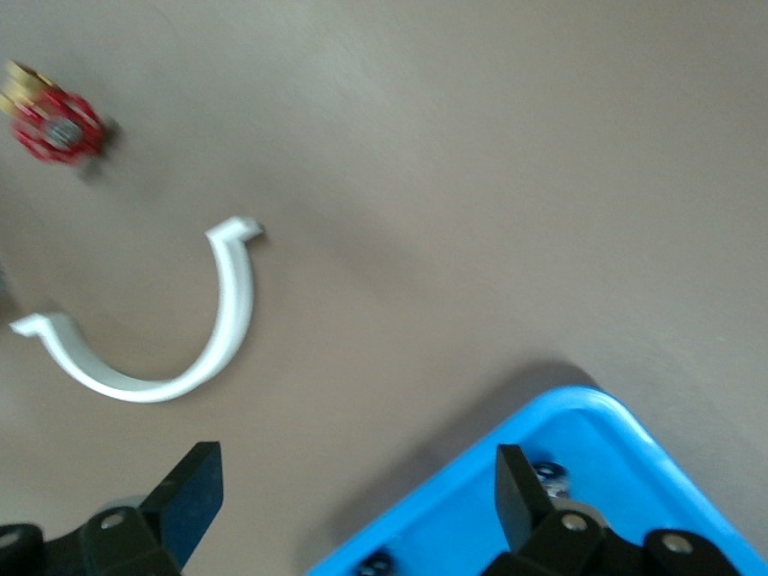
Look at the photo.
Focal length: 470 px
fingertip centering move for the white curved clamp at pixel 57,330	23.5 cm to the left; 1.9 cm up
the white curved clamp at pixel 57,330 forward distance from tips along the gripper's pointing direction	17.8 cm
